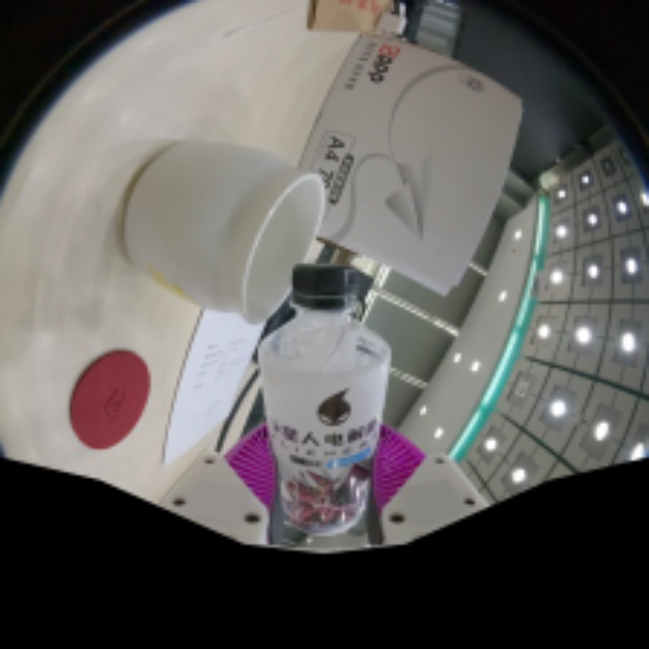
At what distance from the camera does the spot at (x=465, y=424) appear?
3.023 meters.
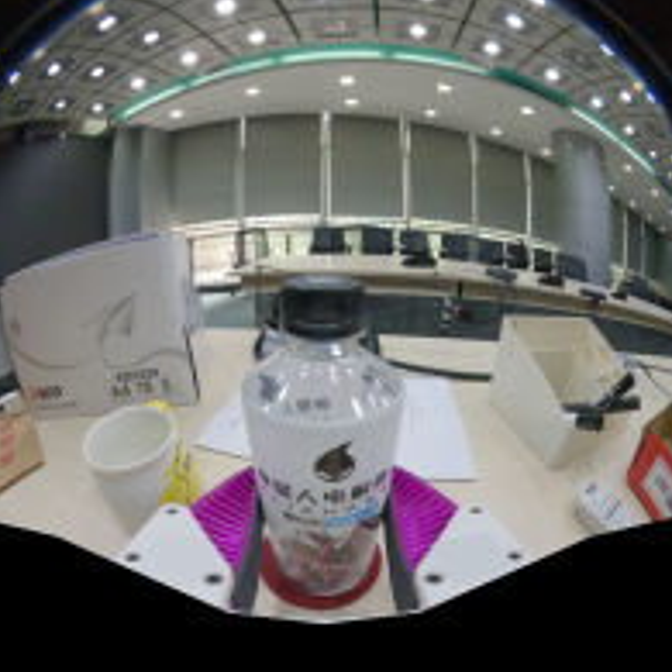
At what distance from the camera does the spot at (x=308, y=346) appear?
0.095 meters.
